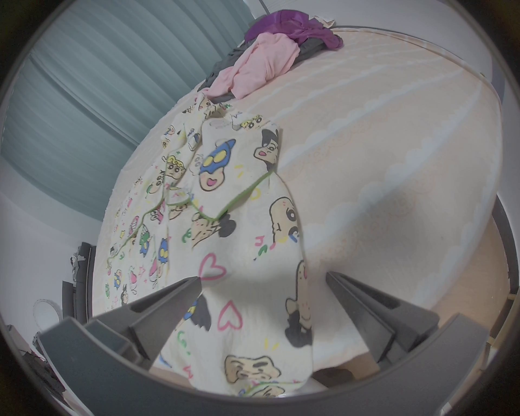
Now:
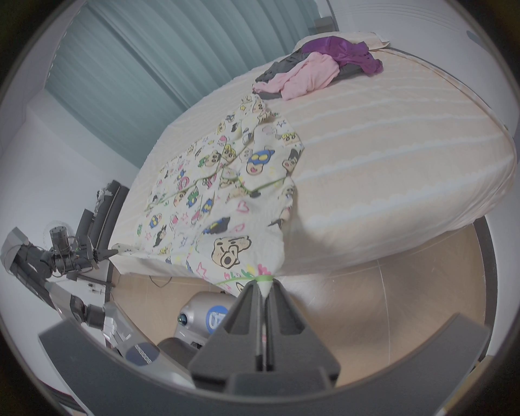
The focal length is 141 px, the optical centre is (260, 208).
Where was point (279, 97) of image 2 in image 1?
[231, 97]
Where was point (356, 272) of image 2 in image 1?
hidden
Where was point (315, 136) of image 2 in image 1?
[312, 132]
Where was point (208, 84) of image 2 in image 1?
[153, 116]
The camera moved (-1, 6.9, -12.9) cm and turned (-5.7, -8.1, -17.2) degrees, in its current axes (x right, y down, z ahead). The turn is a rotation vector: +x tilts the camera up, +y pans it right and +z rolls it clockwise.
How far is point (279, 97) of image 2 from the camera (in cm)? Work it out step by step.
Same point in image 1: (231, 97)
Lens distortion: too large to triangulate
Depth ≈ 38.2 cm
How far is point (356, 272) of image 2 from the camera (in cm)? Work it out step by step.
Same point in image 1: hidden, so can't triangulate
Depth ≈ 43.4 cm
